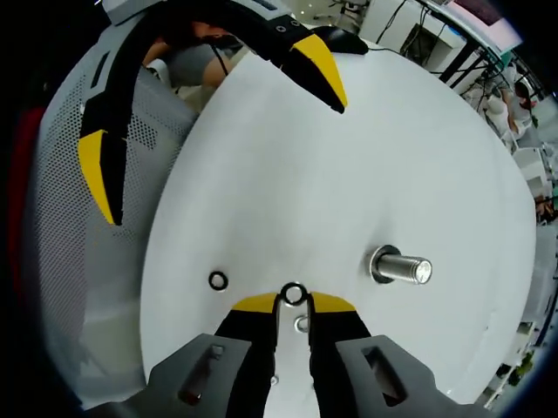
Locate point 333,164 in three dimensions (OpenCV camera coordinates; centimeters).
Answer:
(4.6, -4.7, 16.9)

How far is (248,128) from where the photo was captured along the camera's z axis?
174 mm

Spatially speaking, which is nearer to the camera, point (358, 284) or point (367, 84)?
point (358, 284)

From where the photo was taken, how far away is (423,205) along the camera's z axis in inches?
6.47

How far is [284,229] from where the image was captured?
159 mm

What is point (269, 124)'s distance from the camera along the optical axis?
175mm

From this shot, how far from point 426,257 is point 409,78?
0.285m

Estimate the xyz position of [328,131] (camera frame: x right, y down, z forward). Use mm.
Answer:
(44, -83, 174)

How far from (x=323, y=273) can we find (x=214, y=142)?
0.165m

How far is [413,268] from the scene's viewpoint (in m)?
0.094

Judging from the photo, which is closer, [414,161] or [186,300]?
[186,300]

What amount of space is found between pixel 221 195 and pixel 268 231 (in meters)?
0.055

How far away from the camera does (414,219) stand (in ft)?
0.531

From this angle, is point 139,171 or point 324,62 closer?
point 324,62

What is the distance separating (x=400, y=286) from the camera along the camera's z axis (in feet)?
0.499

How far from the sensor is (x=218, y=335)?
0.061m

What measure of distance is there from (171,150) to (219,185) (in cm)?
8.3
